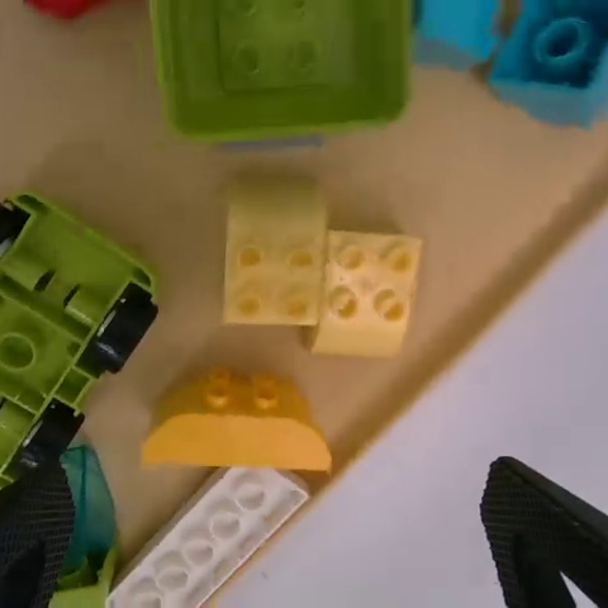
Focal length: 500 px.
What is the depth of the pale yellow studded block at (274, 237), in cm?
18.5
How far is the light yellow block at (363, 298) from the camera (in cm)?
18.3
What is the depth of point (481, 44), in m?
0.161
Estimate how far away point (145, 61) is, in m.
0.174
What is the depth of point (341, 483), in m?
0.216
